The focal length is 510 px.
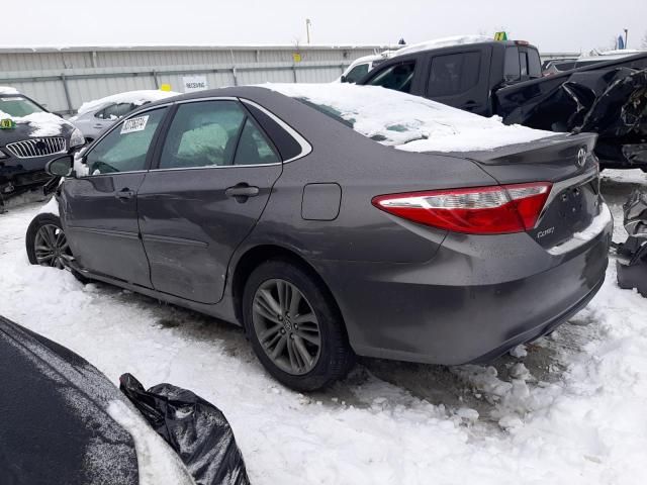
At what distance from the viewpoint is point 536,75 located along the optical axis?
7.77 metres

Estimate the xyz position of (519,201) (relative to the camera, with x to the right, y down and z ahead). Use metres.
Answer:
(0.78, -0.16, 2.06)

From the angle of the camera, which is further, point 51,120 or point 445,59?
point 51,120

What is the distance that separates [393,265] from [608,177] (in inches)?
259

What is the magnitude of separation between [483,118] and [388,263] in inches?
64.1

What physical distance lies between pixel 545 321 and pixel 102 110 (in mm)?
11970

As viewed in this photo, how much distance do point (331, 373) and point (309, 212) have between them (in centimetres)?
80

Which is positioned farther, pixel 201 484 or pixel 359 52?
pixel 359 52

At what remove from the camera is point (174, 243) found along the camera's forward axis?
10.1 ft

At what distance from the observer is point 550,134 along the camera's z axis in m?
2.65

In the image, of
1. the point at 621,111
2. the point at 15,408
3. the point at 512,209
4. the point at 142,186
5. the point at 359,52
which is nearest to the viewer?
the point at 15,408

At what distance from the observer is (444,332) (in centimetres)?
212

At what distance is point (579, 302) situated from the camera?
2.46 meters

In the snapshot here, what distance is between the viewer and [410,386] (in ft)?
9.06

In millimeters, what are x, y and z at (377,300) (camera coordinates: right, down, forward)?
(232, 250, 2211)

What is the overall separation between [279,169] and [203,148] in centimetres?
73

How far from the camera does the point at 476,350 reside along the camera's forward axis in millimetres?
2115

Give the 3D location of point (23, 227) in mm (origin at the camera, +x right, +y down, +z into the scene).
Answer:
(-3927, -192, 6742)

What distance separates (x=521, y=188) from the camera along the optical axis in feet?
6.82

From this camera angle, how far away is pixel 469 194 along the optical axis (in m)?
2.03

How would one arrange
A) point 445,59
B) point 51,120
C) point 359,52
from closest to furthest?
1. point 445,59
2. point 51,120
3. point 359,52

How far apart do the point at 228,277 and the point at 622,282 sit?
9.04 ft
